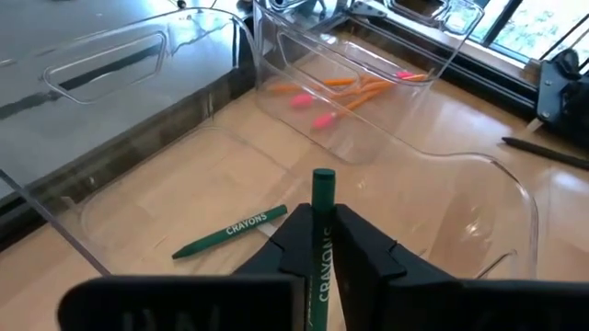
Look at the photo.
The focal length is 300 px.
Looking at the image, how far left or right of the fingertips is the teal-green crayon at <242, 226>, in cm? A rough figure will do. 5 cm to the left
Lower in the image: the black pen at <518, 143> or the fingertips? the fingertips
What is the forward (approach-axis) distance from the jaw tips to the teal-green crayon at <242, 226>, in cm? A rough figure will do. 10 cm
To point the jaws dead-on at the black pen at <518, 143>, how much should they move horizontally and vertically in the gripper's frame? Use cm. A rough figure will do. 26 cm to the right, 4 cm down
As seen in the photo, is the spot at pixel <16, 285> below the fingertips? yes
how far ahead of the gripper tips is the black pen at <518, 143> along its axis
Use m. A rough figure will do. 0.26 m
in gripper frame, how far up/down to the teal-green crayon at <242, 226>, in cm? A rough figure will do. 6 cm down
